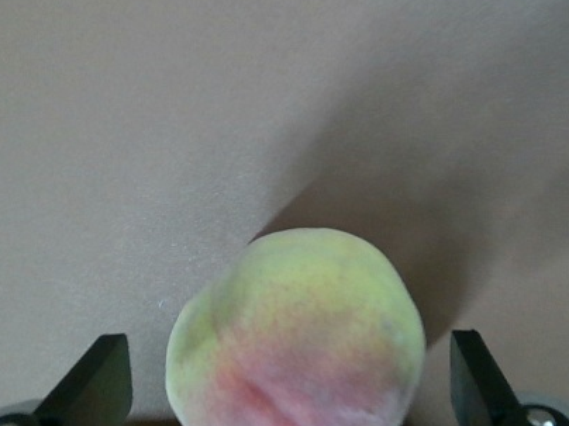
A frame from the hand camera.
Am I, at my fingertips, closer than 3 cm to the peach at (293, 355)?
Yes
